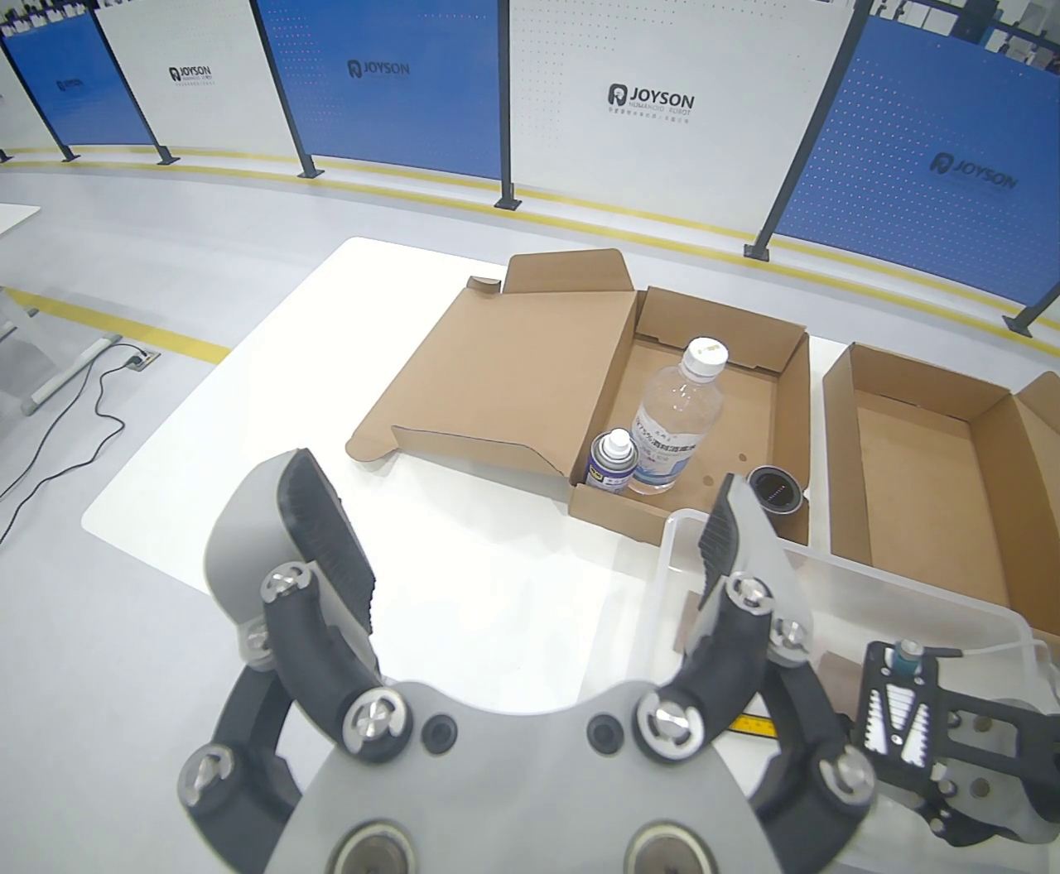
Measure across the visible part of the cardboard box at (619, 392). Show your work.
Actual span ~ 48.2 cm
Endpoints: (426, 337), (809, 446)
Span in pixels = sqrt((809 - 426)**2 + (446 - 337)**2) = 398 px
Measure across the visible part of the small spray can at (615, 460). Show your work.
Actual span ~ 4.0 cm
Endpoints: (590, 454), (635, 465)
Span in pixels = sqrt((635 - 590)**2 + (465 - 454)**2) = 46 px
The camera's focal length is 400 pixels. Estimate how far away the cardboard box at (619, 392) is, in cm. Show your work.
Distance from the camera = focal length * actual span / span in pixels = 400 * 48.2 / 398 = 48.4 cm
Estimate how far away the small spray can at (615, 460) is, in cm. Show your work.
Distance from the camera = focal length * actual span / span in pixels = 400 * 4.0 / 46 = 34.8 cm
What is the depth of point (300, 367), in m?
0.539
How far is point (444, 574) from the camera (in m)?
0.388
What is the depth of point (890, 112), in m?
1.477
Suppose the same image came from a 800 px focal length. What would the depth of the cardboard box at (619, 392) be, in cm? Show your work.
Distance from the camera = focal length * actual span / span in pixels = 800 * 48.2 / 398 = 96.9 cm
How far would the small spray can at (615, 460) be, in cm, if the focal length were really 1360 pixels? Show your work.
Distance from the camera = focal length * actual span / span in pixels = 1360 * 4.0 / 46 = 118.3 cm
